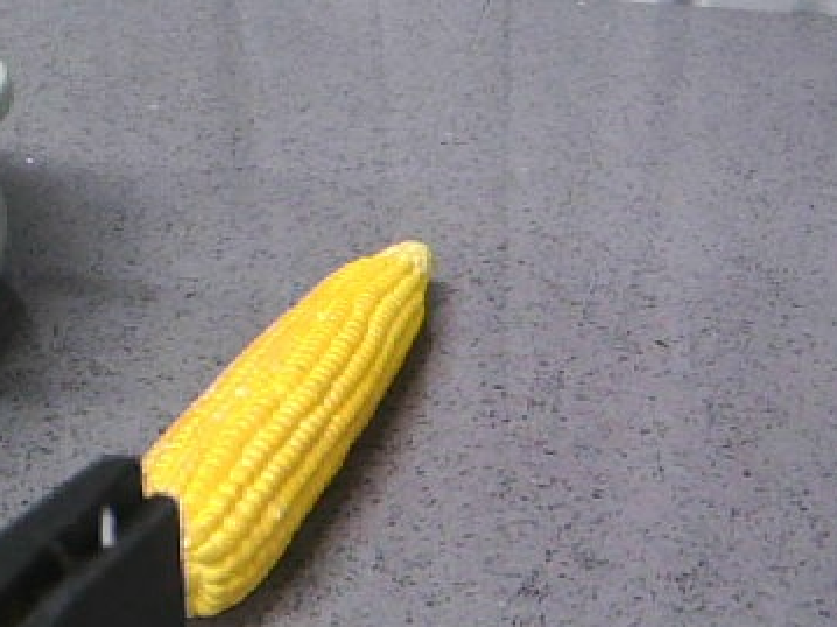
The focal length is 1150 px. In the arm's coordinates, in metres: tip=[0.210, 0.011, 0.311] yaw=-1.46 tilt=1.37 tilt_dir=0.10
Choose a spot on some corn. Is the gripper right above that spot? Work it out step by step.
Corn: at (245, 462)
Spot straight below the gripper: below the image
Gap right in the image ≈ -0.087 m
Gap up in the image ≈ 0.173 m
Image right, in the arm's axes = (cos(yaw), sin(yaw)) = (cos(-1.46), sin(-1.46)) = (0.111, -0.994)
Image up, in the arm's axes = (-sin(yaw), cos(yaw)) = (0.994, 0.111)
Move = gap right · image right + gap up · image up = -0.087 · (0.111, -0.994) + 0.173 · (0.994, 0.111) = (0.162, 0.106) m
New position = tip + move = (0.210, 0.011) + (0.162, 0.106) = (0.372, 0.117) m
Length of the move = √(0.162² + 0.106²) = 0.194 m
Lined up (within 0.02 m)? 0.194 ≥ 0.02, so no
